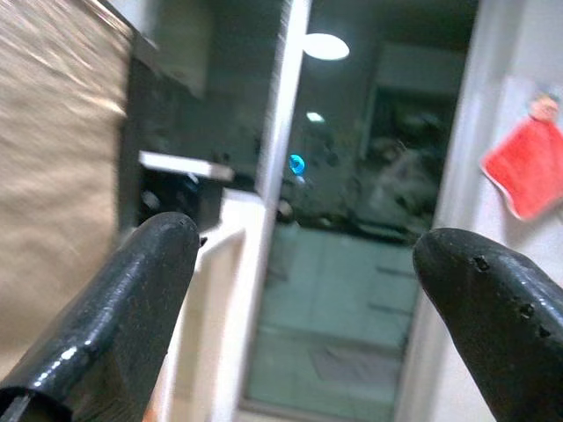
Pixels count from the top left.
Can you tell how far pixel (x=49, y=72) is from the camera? It's 32.3cm away.
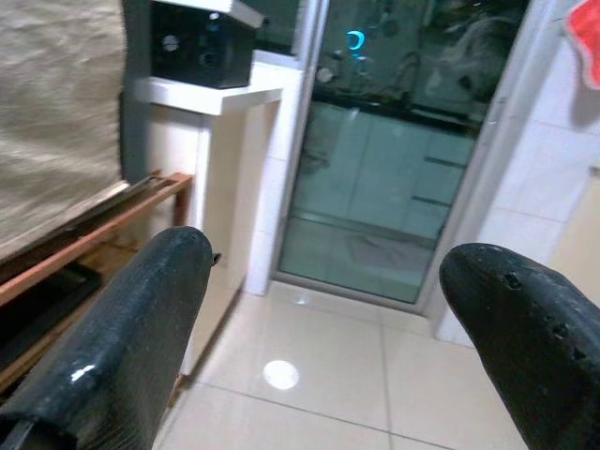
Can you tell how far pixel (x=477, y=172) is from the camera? It's 117.8cm away.
